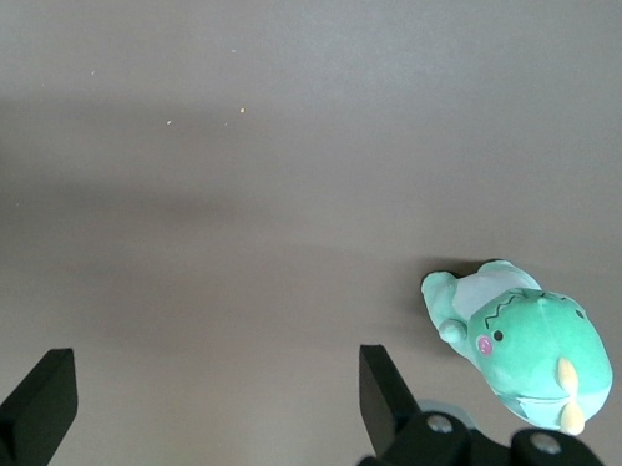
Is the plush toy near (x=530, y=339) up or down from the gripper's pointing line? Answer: down
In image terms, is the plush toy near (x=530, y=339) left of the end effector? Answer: no
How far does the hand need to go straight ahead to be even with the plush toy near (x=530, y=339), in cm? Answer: 20.6
